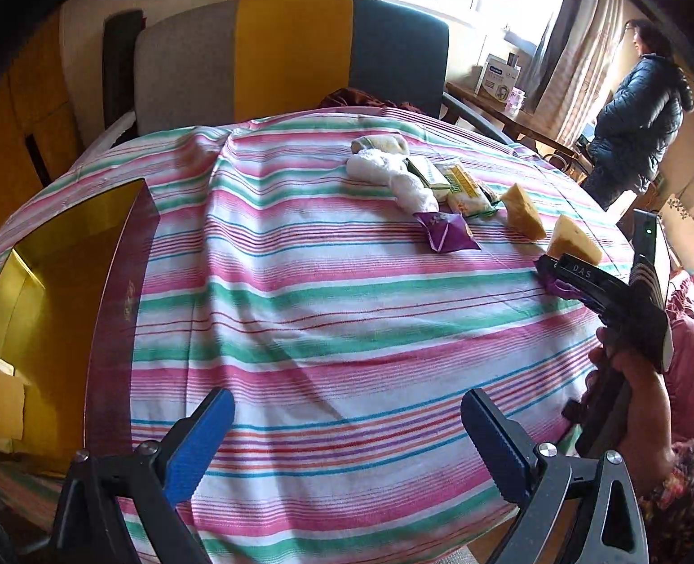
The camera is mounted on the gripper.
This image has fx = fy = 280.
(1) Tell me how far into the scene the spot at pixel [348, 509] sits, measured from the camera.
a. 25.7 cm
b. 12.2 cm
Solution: b
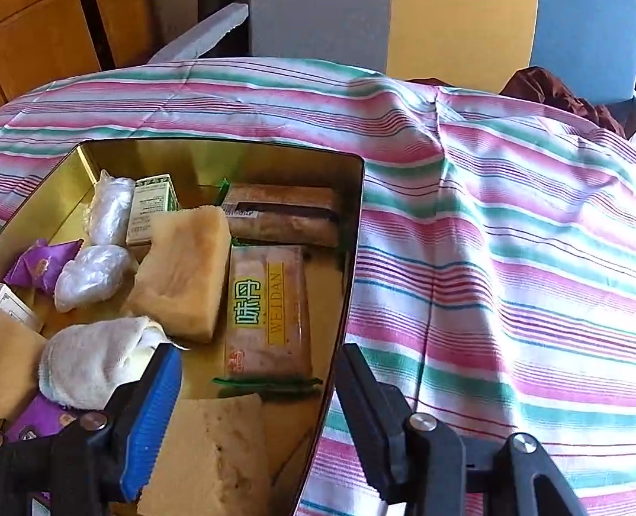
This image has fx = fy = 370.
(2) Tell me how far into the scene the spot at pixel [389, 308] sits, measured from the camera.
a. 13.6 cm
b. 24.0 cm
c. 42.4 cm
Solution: b
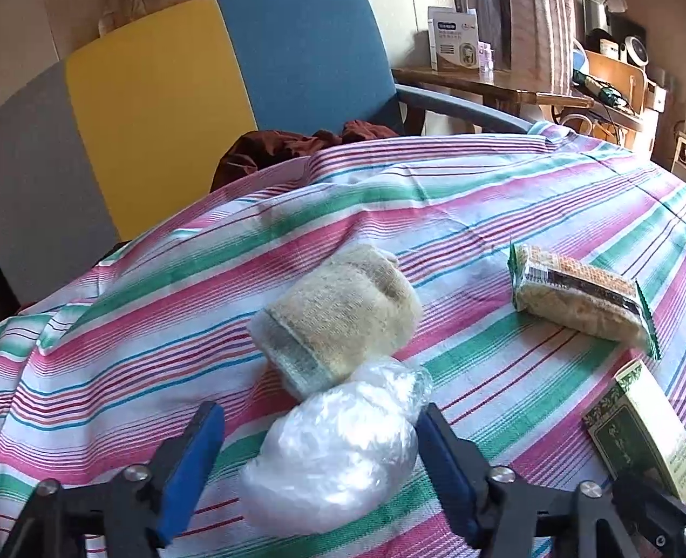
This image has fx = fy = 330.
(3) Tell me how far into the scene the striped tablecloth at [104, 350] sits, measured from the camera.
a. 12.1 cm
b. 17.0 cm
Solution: b
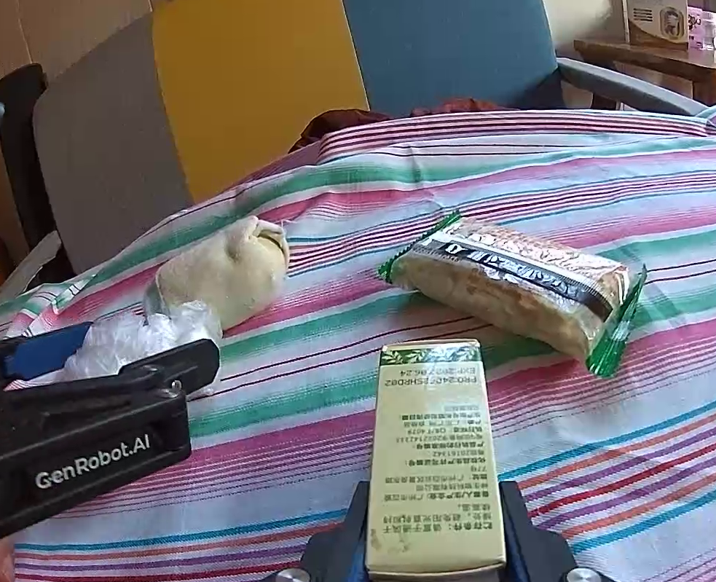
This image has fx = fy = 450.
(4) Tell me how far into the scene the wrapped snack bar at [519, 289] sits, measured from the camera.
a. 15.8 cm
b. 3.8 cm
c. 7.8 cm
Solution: a
